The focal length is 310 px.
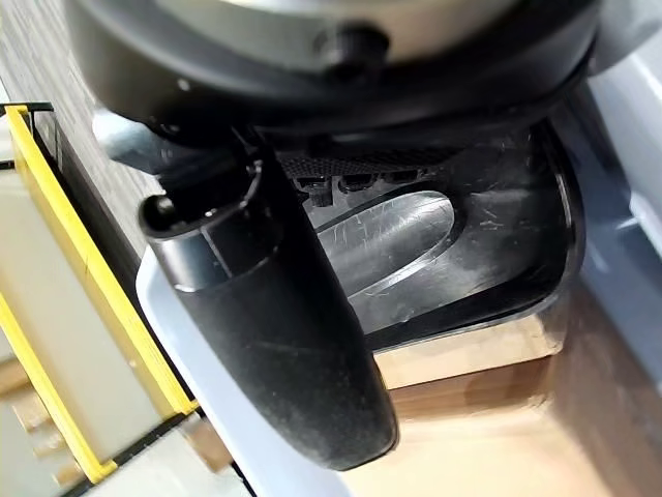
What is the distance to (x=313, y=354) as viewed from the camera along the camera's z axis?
0.065m

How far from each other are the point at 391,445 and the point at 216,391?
0.996 feet

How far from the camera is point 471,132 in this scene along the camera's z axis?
0.062m

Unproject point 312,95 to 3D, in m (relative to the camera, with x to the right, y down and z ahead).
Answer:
(-0.003, -0.026, 0.051)

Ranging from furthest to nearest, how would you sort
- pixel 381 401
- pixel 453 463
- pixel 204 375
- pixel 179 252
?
pixel 204 375
pixel 453 463
pixel 381 401
pixel 179 252

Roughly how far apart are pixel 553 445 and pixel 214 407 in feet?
0.989

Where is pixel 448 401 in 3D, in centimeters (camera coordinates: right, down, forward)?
(7.5, 9.3, 19.8)

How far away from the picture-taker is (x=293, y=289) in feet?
0.198

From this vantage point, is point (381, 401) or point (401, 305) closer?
point (381, 401)

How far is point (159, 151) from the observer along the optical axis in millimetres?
56

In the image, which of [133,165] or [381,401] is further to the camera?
[381,401]

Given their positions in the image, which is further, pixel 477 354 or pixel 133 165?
pixel 477 354

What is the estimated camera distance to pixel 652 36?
63 millimetres

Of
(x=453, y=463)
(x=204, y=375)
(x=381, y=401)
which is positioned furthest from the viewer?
(x=204, y=375)

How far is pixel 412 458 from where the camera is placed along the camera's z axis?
234 mm

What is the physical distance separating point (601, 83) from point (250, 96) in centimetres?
9.4

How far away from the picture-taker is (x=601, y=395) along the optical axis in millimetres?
198

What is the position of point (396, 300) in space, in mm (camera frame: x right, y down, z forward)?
(36, 25, 174)

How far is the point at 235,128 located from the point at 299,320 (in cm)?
3.8

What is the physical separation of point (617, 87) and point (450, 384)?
17.9 cm

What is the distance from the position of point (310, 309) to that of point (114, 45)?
0.177 ft

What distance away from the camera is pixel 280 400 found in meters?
0.069

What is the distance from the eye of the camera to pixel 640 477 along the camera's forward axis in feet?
0.595
